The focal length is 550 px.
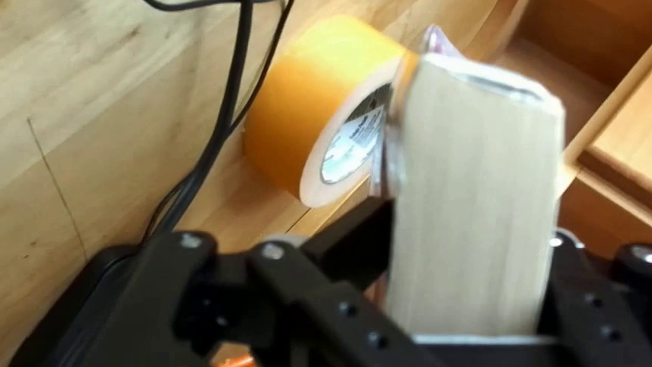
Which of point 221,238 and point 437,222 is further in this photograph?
point 221,238

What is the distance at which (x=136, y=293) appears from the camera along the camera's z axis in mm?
107

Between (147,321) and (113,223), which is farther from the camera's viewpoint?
(113,223)

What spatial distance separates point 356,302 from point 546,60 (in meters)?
0.607

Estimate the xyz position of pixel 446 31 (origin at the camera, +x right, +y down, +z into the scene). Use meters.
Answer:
(0.109, -0.138, 0.498)

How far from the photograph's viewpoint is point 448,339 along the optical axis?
100 mm

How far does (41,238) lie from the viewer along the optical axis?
10.00 inches

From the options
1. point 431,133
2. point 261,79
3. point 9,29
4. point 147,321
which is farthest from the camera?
point 261,79

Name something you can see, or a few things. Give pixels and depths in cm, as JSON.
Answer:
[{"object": "book", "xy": [477, 182], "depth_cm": 13.2}]

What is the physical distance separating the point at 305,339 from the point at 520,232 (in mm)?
62

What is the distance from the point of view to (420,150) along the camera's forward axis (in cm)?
13.3

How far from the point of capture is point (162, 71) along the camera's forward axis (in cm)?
24.6

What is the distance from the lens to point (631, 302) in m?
0.099

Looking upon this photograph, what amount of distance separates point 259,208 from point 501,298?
0.999 ft

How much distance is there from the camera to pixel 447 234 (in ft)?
0.436

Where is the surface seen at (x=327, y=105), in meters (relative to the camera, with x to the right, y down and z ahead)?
(0.001, -0.043, 0.303)

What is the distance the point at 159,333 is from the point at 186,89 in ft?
0.622

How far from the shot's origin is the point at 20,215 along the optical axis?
0.233 m
